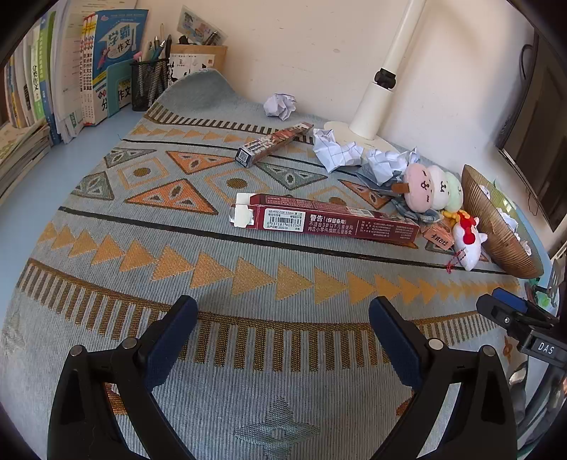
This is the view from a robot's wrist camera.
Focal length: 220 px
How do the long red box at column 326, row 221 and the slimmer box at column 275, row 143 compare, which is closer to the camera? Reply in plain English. Of the long red box at column 326, row 221 and the slimmer box at column 275, row 143, the shallower in depth is the long red box.
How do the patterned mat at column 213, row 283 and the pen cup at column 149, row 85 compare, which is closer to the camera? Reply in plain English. Of the patterned mat at column 213, row 283 and the pen cup at column 149, row 85, the shallower in depth is the patterned mat.
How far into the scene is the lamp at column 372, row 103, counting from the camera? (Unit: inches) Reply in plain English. Relative to the camera, the lamp at column 372, row 103 sits at a depth of 11.1 in.
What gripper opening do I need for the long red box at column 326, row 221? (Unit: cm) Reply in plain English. The long red box at column 326, row 221 has a width of 2.6 cm.
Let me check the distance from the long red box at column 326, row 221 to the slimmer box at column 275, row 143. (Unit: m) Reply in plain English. The real-world distance between the long red box at column 326, row 221 and the slimmer box at column 275, row 143 is approximately 0.118 m.
